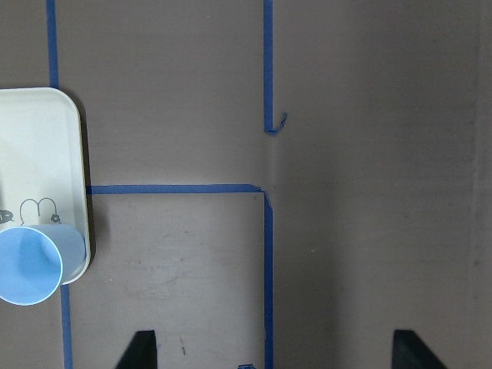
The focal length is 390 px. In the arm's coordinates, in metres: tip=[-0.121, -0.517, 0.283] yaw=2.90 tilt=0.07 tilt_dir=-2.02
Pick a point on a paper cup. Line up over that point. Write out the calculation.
Paper cup: at (27, 260)
Where the gripper would land: (257, 237)
Offset right in the picture ≈ -0.253 m
Offset up in the picture ≈ -0.017 m
Picture right, in the arm's axes = (cos(yaw), sin(yaw)) = (cos(2.90), sin(2.90)) = (-0.971, 0.239)
Picture up, in the arm's axes = (-sin(yaw), cos(yaw)) = (-0.239, -0.971)
Move = offset right * picture right + offset up * picture up = -0.253 * (-0.971, 0.239) + (-0.017) * (-0.239, -0.971) = (0.250, -0.044) m
New position = tip + move = (-0.121, -0.517) + (0.250, -0.044) = (0.129, -0.561) m
Length of the move = sqrt(0.250^2 + (-0.044)^2) = 0.254 m
Lined up before the move (within 0.02 m)? 0.254 >= 0.02, so no
